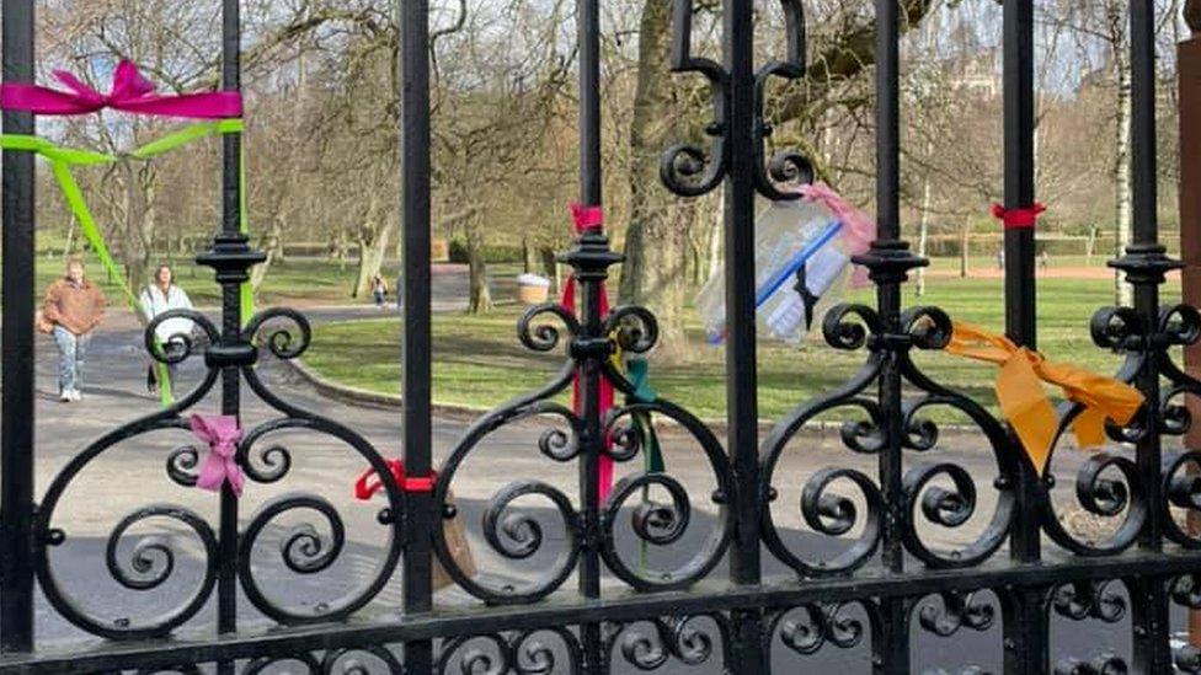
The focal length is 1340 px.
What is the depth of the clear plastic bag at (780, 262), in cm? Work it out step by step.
Endpoints: (822, 202), (715, 344)
True span ≈ 28.9 cm
Apparent span = √((822 − 715)² + (344 − 202)²) = 178 px
Depth = focal length × true span / apparent span = 1340 × 28.9 / 178 = 217.6 cm
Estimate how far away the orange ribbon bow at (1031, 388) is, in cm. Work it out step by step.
Endpoints: (944, 348), (1131, 419)
True span ≈ 31.5 cm
Apparent span = √((1131 − 944)² + (419 − 348)²) = 200 px
Depth = focal length × true span / apparent span = 1340 × 31.5 / 200 = 211.1 cm
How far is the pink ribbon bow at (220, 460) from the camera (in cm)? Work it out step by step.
Endpoints: (212, 414), (217, 491)
True span ≈ 10.2 cm
Apparent span = √((217 − 212)² + (491 − 414)²) = 77 px
Depth = focal length × true span / apparent span = 1340 × 10.2 / 77 = 177.5 cm
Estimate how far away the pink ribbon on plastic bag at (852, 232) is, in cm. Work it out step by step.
Endpoints: (814, 183), (869, 283)
True span ≈ 18.6 cm
Apparent span = √((869 − 814)² + (283 − 183)²) = 114 px
Depth = focal length × true span / apparent span = 1340 × 18.6 / 114 = 218.6 cm
